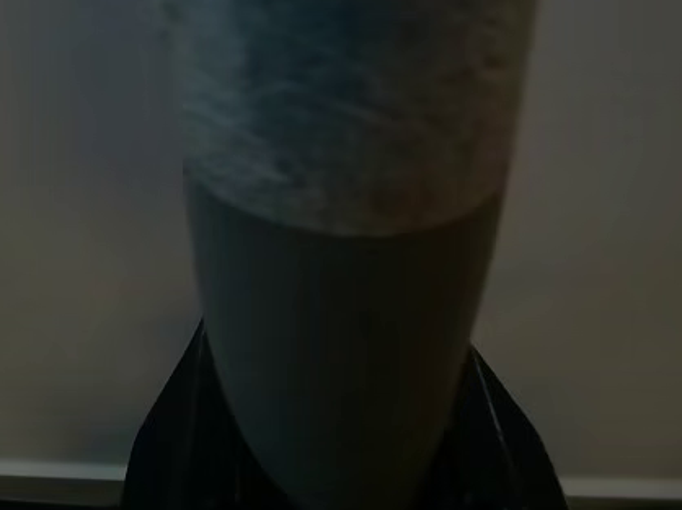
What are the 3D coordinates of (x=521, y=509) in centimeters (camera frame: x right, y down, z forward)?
(1.7, 2.5, 6.6)

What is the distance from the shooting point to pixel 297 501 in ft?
0.221

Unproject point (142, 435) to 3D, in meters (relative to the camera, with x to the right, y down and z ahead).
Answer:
(-0.021, 0.019, 0.070)

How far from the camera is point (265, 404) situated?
63mm

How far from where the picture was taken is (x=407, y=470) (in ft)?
0.225

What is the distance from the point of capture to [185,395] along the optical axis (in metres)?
0.071

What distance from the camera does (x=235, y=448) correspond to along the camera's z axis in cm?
6.6

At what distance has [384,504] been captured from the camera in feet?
0.228

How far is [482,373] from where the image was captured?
0.258ft

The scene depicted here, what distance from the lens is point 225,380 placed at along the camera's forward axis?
0.067m

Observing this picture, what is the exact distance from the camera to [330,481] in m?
0.066

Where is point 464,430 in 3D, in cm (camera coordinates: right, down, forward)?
(1.3, 1.8, 7.1)
